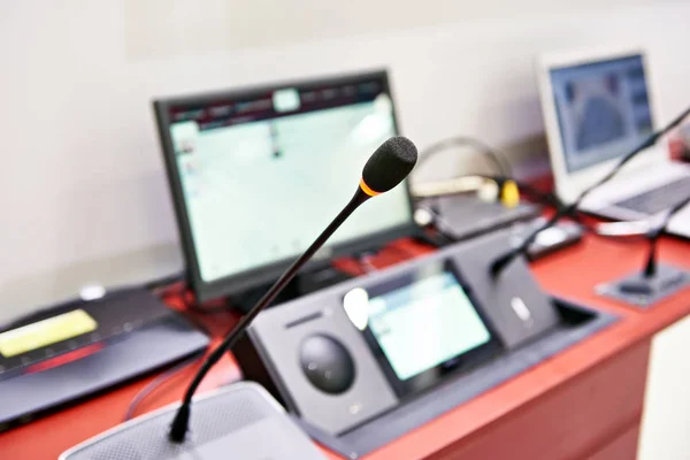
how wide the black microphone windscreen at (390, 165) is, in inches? Around 1.4 inches, I'd say.
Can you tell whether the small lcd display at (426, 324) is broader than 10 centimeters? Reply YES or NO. YES.
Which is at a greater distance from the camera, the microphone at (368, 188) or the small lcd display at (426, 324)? The small lcd display is further.
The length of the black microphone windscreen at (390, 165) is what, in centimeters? It's about 5.9 centimeters long.
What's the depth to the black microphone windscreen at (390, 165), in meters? Its depth is about 0.952 meters.
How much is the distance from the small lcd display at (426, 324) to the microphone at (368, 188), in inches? Close to 18.9 inches.
